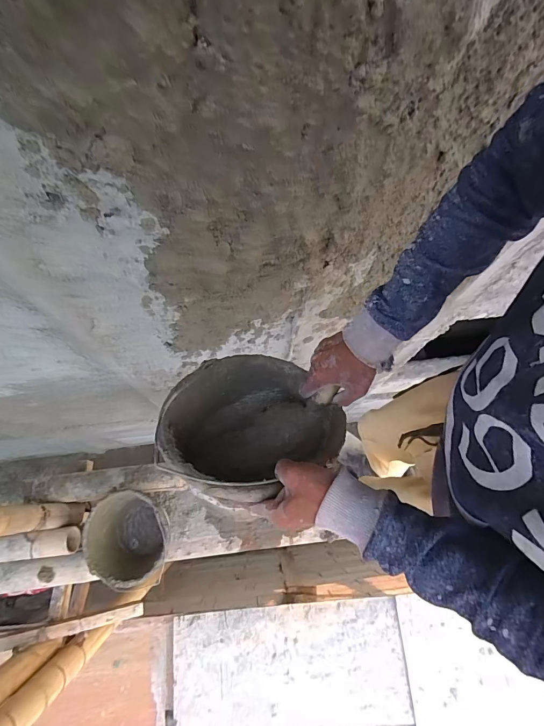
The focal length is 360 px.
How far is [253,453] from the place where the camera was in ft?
1.730

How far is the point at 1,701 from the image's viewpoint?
0.823 m

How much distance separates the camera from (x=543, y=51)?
430mm

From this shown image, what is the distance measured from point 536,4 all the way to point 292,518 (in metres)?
0.609

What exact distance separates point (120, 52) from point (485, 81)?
0.435 m

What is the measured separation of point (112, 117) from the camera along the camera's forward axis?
43.6cm

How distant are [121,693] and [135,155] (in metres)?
2.153

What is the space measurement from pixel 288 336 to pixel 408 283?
0.740 metres

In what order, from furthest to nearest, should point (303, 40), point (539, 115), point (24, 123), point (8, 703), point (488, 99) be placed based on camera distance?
point (8, 703), point (488, 99), point (24, 123), point (303, 40), point (539, 115)

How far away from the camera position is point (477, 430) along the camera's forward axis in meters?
0.315

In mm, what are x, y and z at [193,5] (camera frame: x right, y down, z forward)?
(-77, -350, 355)

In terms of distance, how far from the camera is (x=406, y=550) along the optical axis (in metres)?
0.319

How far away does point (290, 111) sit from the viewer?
1.528ft

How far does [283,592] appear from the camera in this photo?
2.371 meters

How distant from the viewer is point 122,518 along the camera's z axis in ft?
3.688

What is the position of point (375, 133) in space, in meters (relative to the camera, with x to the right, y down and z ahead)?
(0.146, -0.324, 0.511)

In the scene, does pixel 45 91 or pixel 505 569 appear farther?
pixel 45 91

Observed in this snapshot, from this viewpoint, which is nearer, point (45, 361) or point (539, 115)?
point (539, 115)

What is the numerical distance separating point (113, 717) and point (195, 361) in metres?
1.675

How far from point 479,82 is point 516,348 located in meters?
0.401

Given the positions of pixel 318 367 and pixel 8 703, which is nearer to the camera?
pixel 318 367

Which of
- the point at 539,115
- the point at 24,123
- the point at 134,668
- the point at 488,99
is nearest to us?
the point at 539,115

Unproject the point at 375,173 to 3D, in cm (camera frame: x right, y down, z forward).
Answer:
(16.4, -30.0, 57.3)
